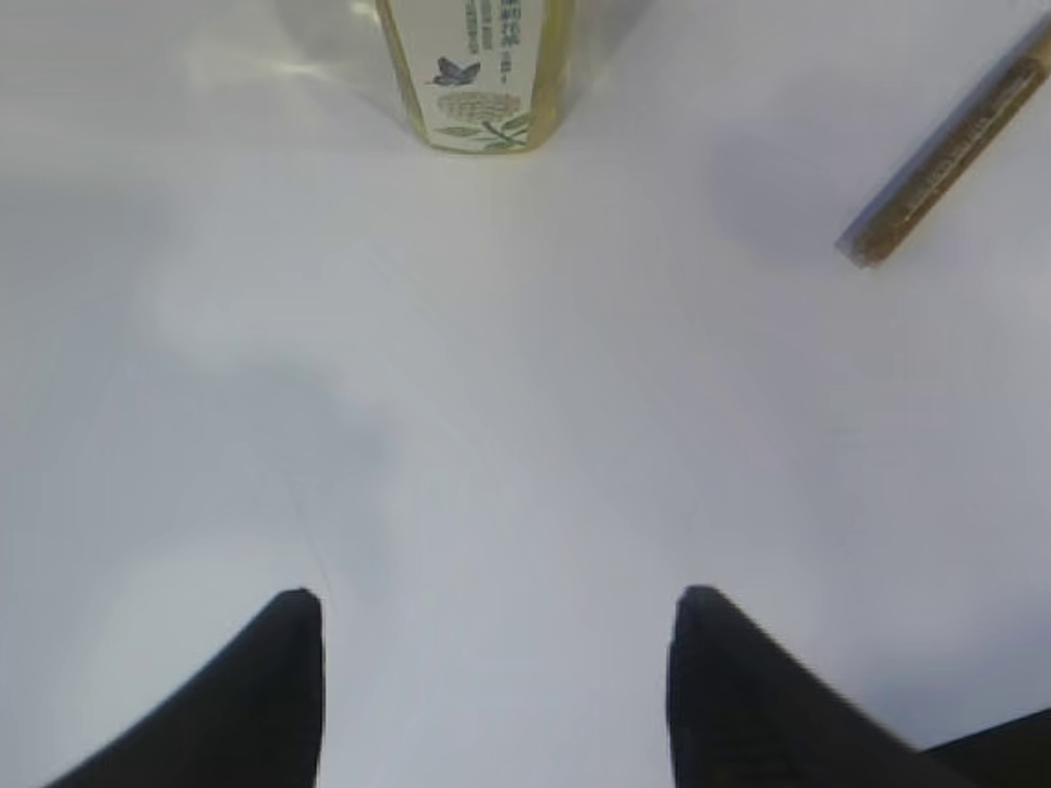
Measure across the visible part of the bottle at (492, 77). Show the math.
Physical size: about 5.8 cm
Edges: (398, 77), (565, 77)
Apparent size = 565 - 398 = 167 px
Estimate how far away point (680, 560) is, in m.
0.345
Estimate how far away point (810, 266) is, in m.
0.353
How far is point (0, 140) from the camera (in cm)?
36.8
